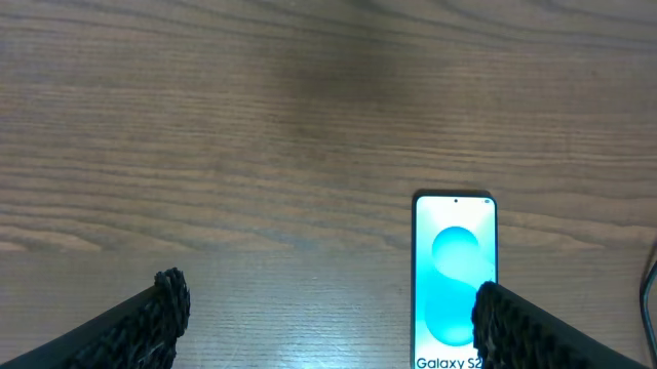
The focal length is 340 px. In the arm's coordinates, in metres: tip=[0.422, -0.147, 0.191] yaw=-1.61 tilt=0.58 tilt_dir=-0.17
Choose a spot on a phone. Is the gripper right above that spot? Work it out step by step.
Phone: at (455, 214)
Going straight down, the gripper lands at: (309, 251)
Offset right in the picture ≈ 0.126 m
Offset up in the picture ≈ 0.033 m
Picture right, in the arm's axes = (cos(yaw), sin(yaw)) = (cos(-1.61), sin(-1.61)) = (-0.039, -0.999)
Picture up, in the arm's axes = (-sin(yaw), cos(yaw)) = (0.999, -0.039)
Move = offset right × picture right + offset up × picture up = 0.126 × (-0.039, -0.999) + 0.033 × (0.999, -0.039) = (0.028, -0.127) m
Target = tip + move = (0.422, -0.147) + (0.028, -0.127) = (0.450, -0.274) m
Distance to move = √(0.028² + (-0.127)²) = 0.130 m
Lined up (within 0.02 m)? 0.130 ≥ 0.02, so no
